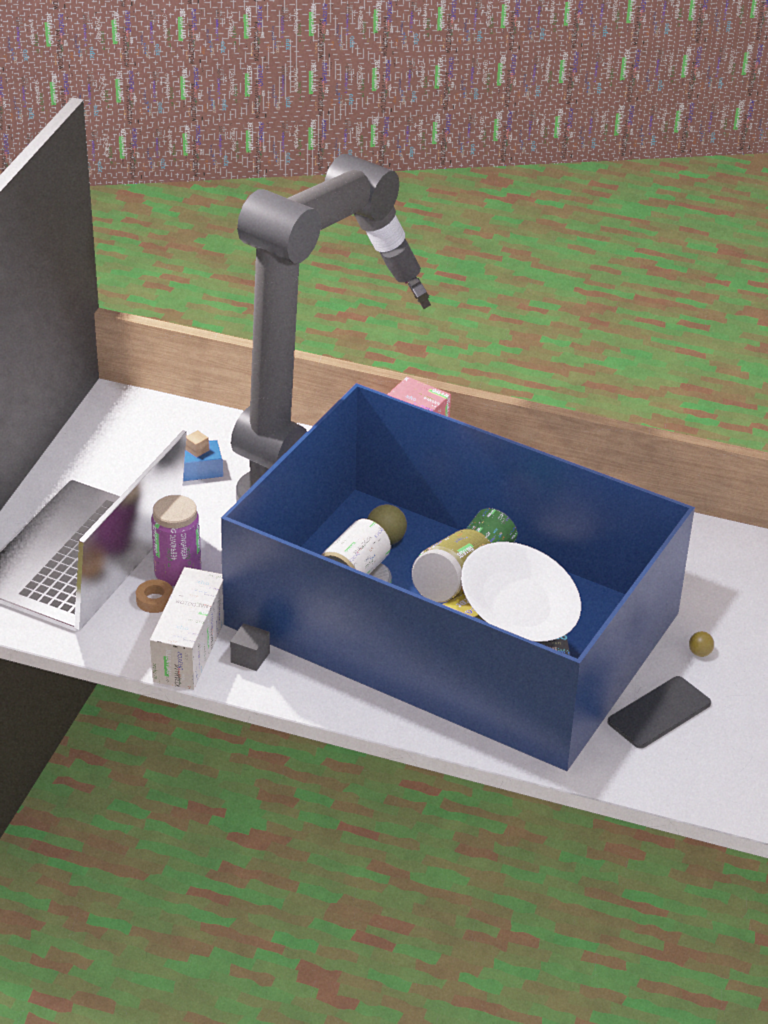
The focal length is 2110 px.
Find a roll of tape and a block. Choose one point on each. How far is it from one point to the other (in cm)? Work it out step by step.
Roll of tape: at (153, 589), depth: about 335.9 cm
Block: at (250, 647), depth: about 321.1 cm
Gap across the image: about 18.3 cm
Depth gap = 335.9 - 321.1 = 14.8 cm
Straight-line distance = sqrt(gap across the image^2 + depth gap^2) = sqrt(18.3^2 + 14.8^2) = 23.5 cm
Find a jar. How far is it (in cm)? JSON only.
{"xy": [445, 565], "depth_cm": 313.7}
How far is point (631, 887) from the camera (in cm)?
379.0
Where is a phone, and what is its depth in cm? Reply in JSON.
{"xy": [659, 712], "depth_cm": 317.8}
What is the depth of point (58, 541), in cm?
343.9
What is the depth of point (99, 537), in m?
3.208
